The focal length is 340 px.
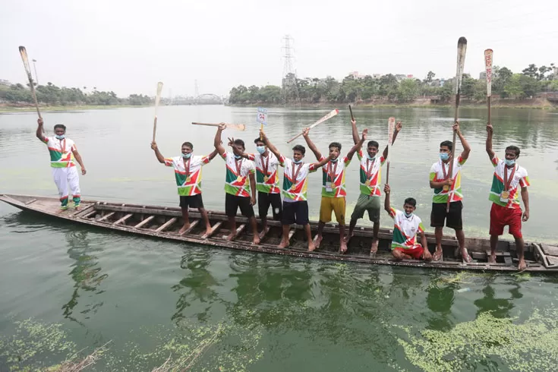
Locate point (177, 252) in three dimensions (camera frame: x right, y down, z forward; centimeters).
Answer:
(-224, 146, 748)

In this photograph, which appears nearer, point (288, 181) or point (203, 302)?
point (203, 302)

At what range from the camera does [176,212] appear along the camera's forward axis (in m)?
8.58

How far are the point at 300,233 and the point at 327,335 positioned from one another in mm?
3061

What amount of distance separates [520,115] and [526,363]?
48019mm

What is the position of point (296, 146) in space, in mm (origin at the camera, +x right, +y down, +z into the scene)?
(330, -739, 6434)

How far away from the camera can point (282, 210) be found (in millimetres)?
6922

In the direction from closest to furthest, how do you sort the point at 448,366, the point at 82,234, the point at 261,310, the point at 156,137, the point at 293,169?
the point at 448,366, the point at 261,310, the point at 293,169, the point at 82,234, the point at 156,137

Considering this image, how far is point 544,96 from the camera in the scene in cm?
5706

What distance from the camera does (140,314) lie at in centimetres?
532

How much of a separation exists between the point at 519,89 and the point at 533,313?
6605cm

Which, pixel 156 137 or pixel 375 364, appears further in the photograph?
pixel 156 137

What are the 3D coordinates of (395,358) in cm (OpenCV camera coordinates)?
(149, 221, 436)

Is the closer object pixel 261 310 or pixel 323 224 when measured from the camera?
pixel 261 310

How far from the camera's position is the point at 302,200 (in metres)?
6.69

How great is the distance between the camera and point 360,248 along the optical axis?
7.18m

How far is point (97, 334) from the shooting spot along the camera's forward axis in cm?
489

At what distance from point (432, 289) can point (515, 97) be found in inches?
2698

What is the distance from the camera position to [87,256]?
732cm

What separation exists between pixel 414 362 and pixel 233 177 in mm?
4527

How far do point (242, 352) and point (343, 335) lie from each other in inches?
56.1

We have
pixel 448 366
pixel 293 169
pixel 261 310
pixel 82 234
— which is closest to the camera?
pixel 448 366

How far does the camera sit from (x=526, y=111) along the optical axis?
4897 centimetres
